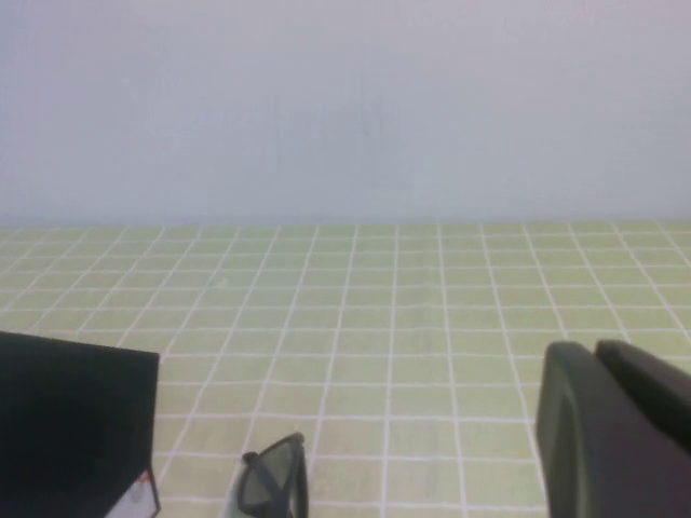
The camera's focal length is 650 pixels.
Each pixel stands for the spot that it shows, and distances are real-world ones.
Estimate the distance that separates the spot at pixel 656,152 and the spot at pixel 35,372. 633 mm
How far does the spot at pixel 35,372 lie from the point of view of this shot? 402 mm
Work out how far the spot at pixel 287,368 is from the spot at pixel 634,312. 310 mm
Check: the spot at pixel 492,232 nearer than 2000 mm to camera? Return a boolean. true
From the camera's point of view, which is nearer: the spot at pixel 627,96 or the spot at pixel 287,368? the spot at pixel 287,368
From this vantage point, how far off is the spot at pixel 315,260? 713 mm
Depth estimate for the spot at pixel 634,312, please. 585 mm
